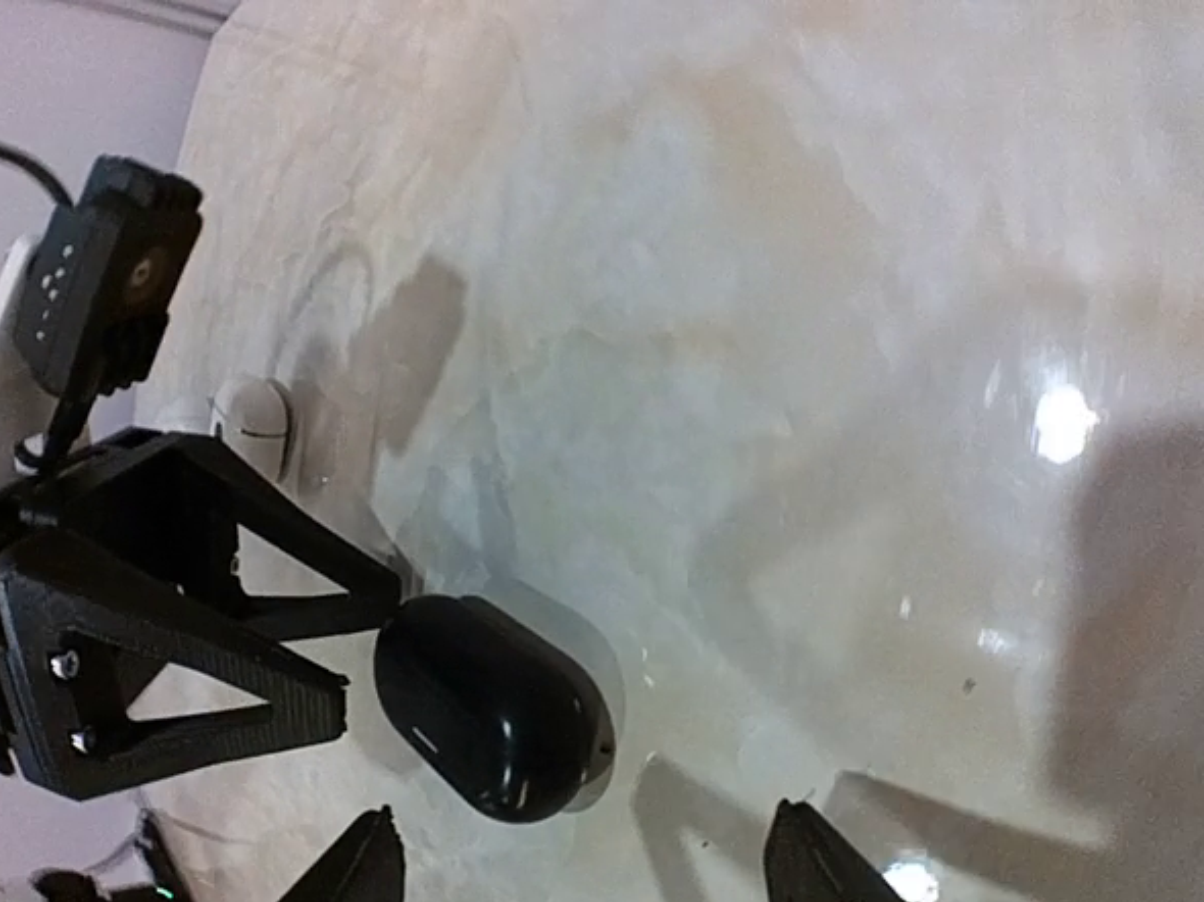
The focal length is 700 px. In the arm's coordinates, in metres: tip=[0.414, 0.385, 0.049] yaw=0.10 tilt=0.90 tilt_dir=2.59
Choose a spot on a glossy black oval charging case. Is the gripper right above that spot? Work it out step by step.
Glossy black oval charging case: pixel (488, 703)
Going straight down, the gripper lands at: (730, 775)
Gap right in the picture: about -0.042 m
Gap up in the picture: about 0.012 m
Picture right, in the arm's axes = (cos(yaw), sin(yaw)) = (cos(0.10), sin(0.10)) = (0.995, 0.100)
Picture up, in the arm's axes = (-sin(yaw), cos(yaw)) = (-0.100, 0.995)
Move = gap right * picture right + gap up * picture up = -0.042 * (0.995, 0.100) + 0.012 * (-0.100, 0.995) = (-0.043, 0.008) m
New position = tip + move = (0.414, 0.385) + (-0.043, 0.008) = (0.371, 0.393) m
Length of the move = sqrt((-0.043)^2 + 0.008^2) = 0.044 m
Lined up (within 0.02 m)? 0.044 >= 0.02, so no
